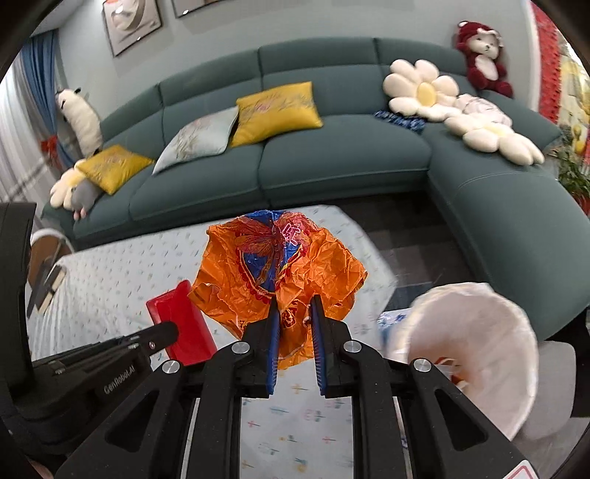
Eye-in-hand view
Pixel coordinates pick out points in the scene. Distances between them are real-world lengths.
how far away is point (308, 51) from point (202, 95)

70.0 cm

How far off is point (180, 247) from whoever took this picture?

48.6 cm

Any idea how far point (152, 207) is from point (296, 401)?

99.9 cm

